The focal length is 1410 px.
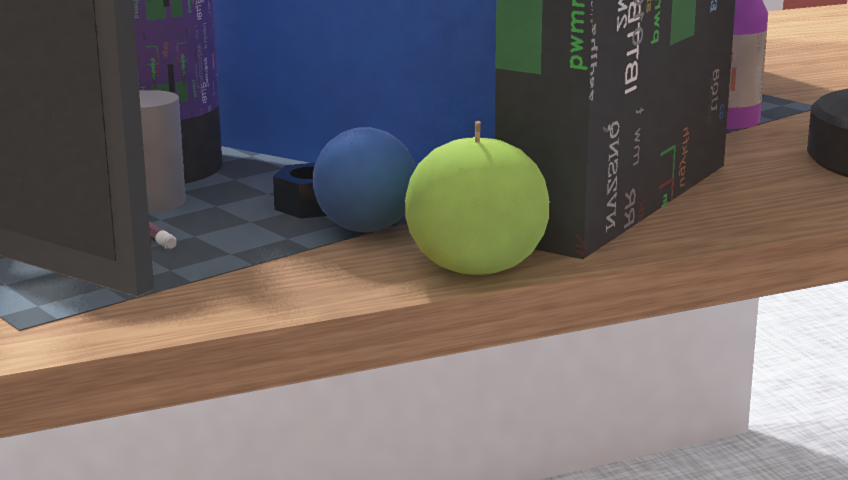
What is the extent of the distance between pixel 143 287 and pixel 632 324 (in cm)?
132.6

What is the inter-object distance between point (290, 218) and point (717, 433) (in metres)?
1.206

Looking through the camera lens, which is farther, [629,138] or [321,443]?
[321,443]

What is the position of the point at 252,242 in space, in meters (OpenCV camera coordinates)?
(-0.092, 0.001, 0.755)

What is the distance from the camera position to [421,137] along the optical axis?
2.760 ft

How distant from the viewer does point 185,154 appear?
0.848 meters

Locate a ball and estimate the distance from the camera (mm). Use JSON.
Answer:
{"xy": [363, 179], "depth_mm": 736}

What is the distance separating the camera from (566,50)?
0.697 meters

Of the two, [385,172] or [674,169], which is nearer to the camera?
[385,172]

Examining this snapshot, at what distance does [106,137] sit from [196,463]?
1.152 meters

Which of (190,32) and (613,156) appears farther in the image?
(190,32)

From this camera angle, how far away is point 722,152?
0.873m

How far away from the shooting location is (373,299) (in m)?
0.681

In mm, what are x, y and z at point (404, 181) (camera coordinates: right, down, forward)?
(-10, -31, 746)

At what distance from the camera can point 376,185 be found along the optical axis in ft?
2.417

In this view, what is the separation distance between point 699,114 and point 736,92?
0.138 metres

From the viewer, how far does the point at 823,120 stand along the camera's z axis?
868mm

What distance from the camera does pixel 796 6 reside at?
356.6 cm
